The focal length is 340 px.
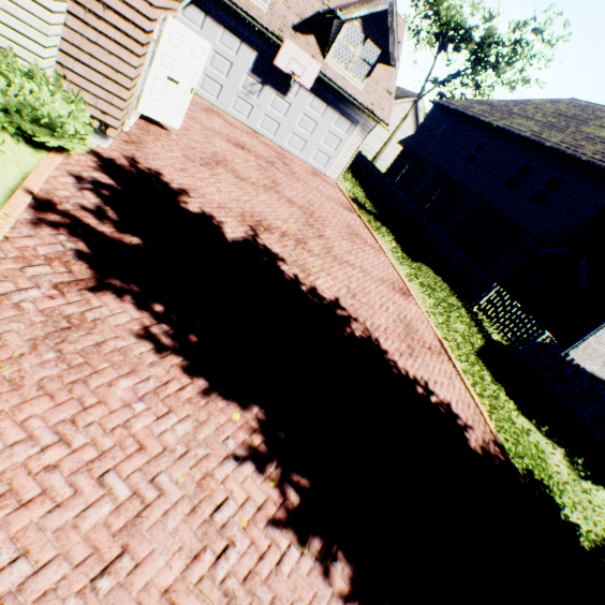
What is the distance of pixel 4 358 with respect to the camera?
3.38m

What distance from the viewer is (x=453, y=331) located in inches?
445

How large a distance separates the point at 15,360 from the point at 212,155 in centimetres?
841

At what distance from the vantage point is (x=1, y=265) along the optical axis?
3.97 metres

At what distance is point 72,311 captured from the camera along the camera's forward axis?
411 centimetres

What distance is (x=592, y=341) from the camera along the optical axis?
1362cm

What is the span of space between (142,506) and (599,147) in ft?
72.9

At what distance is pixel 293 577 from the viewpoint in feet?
12.0

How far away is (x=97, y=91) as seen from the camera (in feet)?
20.2

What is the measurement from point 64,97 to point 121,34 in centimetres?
155

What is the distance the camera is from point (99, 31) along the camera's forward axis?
5.65m

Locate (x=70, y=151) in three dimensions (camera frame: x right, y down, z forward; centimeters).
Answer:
(-399, -259, 581)

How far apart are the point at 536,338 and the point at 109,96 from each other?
45.9ft

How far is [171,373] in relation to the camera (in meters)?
4.34

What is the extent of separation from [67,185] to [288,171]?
9779mm

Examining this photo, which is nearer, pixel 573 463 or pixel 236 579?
pixel 236 579

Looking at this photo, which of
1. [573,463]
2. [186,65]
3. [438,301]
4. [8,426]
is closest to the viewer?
[8,426]

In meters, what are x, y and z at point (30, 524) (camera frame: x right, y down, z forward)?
(-2.21, 1.80, 2.76)

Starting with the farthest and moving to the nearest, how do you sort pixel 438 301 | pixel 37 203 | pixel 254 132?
pixel 254 132 → pixel 438 301 → pixel 37 203

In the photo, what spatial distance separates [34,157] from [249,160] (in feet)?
24.5

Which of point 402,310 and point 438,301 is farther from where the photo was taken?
point 438,301

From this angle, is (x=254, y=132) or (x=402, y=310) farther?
(x=254, y=132)

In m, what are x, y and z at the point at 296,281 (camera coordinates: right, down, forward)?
(-0.14, -0.47, 7.66)
